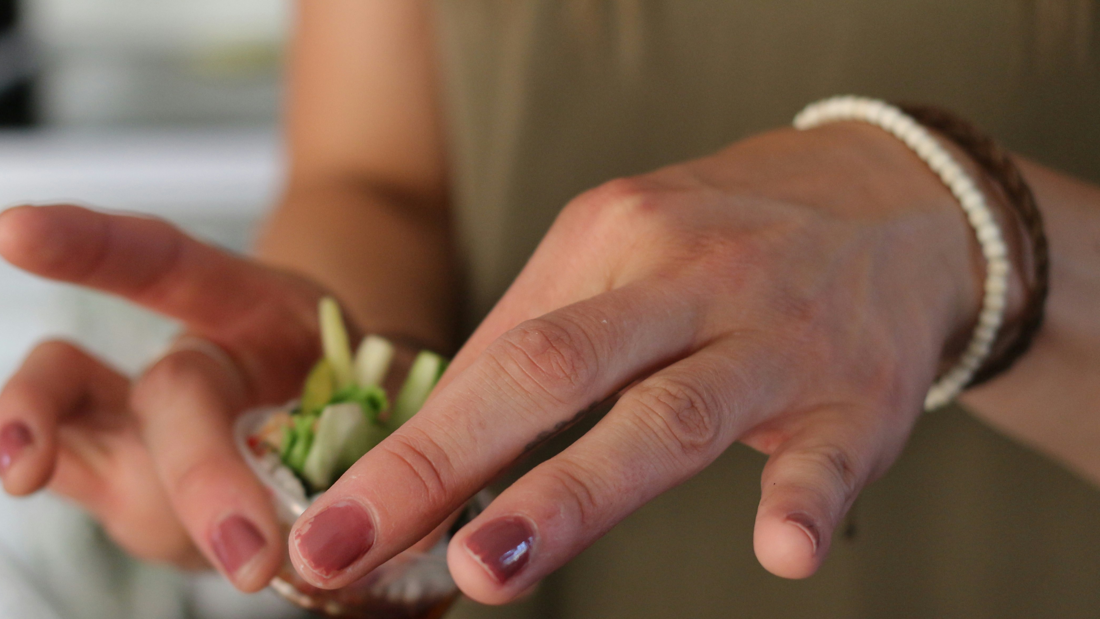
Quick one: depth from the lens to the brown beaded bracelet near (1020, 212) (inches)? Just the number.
12.8
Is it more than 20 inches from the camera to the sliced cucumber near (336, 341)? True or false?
false
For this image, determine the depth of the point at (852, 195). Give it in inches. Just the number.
12.3
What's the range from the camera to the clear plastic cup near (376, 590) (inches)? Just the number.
12.5
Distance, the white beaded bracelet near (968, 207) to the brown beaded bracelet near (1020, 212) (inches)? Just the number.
0.5
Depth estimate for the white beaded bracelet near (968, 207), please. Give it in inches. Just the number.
12.6
